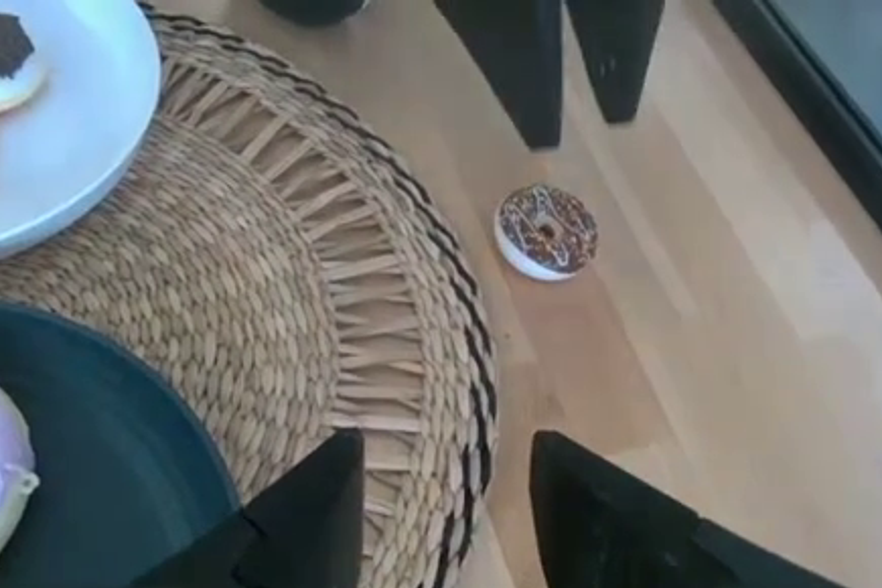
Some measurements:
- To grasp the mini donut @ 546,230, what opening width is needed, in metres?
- 0.050 metres
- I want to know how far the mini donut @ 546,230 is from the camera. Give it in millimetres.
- 306 millimetres
